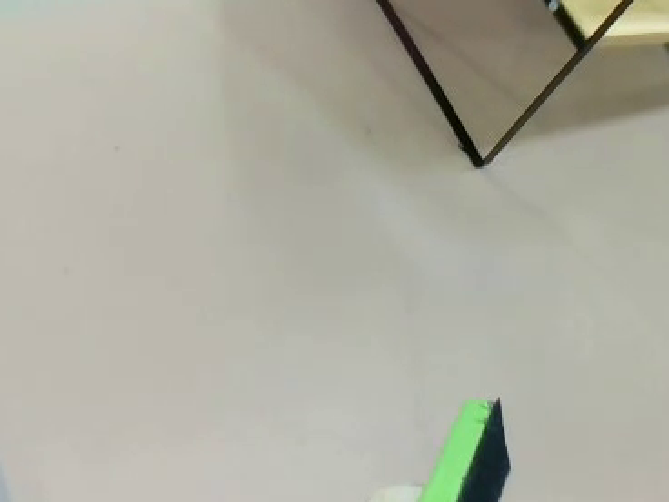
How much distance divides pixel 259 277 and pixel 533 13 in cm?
48.1

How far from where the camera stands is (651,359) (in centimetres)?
56.4

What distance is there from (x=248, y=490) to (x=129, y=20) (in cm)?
38.8

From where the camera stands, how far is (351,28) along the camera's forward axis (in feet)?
2.126

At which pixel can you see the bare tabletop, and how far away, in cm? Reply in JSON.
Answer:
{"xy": [220, 255], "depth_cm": 45.3}

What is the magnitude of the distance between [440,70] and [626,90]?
1.011 feet

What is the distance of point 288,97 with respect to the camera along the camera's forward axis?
56.0 centimetres

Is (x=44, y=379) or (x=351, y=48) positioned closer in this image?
(x=44, y=379)

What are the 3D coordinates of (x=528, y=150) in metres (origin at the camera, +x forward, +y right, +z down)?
(0.635, 0.194, -0.102)

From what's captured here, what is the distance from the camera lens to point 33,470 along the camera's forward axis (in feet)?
1.075

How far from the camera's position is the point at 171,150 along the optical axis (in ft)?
1.568

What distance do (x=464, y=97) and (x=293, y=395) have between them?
1.163 ft

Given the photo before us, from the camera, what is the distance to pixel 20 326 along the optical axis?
1.198ft

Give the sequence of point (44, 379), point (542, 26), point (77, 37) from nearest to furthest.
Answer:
1. point (44, 379)
2. point (77, 37)
3. point (542, 26)

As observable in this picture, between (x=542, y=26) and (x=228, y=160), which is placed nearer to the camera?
(x=228, y=160)

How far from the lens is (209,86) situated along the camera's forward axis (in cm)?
52.6

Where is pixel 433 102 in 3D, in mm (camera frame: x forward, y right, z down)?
(647, 99, -151)

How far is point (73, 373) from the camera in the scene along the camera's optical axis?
0.366 meters
